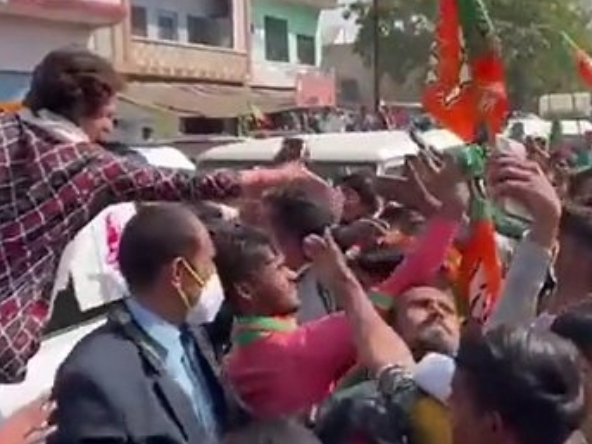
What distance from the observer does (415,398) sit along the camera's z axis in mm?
2531

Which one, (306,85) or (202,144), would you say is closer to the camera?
(306,85)

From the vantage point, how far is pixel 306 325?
2.93 m

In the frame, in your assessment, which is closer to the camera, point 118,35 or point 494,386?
point 494,386

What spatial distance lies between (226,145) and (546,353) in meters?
6.11

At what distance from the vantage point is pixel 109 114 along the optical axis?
2.72m

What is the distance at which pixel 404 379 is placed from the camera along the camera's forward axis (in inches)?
101

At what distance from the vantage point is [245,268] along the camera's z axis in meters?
2.97

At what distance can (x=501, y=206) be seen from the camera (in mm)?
3600

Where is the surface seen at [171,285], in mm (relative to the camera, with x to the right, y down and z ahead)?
(-250, 129, 2679)

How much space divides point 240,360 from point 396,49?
4540mm

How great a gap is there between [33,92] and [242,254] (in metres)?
0.63

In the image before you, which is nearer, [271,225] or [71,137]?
[71,137]

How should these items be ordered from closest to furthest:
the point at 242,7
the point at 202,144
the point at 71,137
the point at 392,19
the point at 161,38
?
the point at 71,137
the point at 161,38
the point at 242,7
the point at 392,19
the point at 202,144

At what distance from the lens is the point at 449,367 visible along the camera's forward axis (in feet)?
8.24

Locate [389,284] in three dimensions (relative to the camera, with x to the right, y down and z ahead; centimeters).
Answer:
(22, 15, 313)

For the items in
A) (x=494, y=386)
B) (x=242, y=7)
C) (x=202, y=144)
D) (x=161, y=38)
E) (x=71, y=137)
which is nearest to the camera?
(x=494, y=386)

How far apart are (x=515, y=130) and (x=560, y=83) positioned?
0.95m

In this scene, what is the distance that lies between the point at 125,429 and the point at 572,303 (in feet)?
4.02

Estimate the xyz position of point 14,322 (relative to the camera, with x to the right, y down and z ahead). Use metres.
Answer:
(-0.55, 0.19, 2.59)

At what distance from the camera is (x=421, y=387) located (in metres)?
2.53

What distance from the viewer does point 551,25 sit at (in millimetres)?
8916

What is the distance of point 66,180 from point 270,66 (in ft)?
9.72
